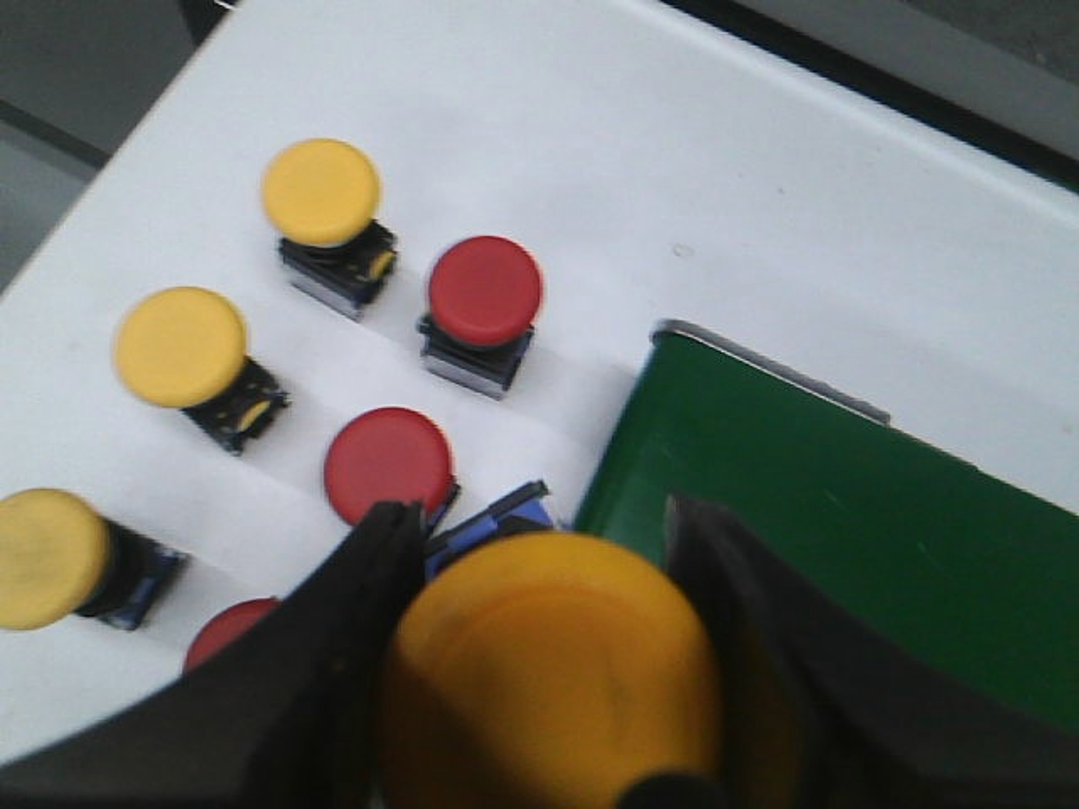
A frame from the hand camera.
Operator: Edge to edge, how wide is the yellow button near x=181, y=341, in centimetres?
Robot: 3.7 cm
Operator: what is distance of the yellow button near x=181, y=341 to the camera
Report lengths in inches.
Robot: 9.8 in
